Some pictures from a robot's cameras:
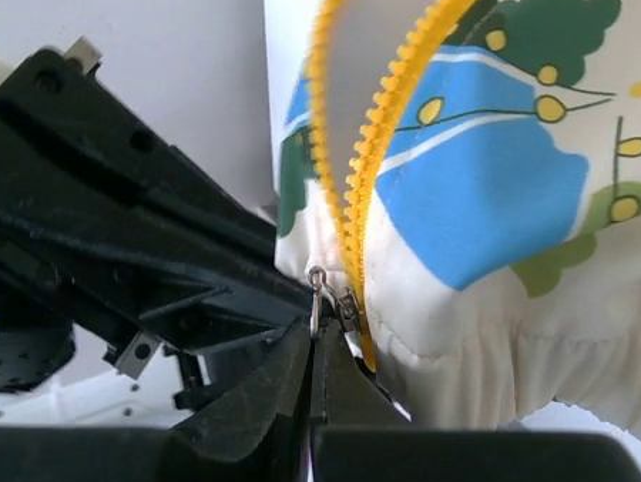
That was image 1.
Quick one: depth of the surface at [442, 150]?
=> 10.9 cm
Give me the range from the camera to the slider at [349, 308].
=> 14.0 cm
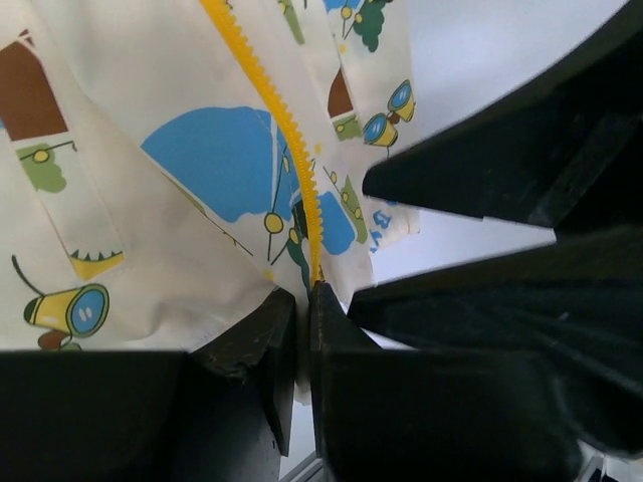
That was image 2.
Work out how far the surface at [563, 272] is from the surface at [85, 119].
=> 16.2 cm
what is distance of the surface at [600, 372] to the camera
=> 9.0 cm
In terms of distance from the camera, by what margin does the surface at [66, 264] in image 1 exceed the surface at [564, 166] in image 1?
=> 7.8 cm
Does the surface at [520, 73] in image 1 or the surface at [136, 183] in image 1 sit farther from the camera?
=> the surface at [136, 183] in image 1
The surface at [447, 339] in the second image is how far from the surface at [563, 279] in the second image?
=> 3.5 cm
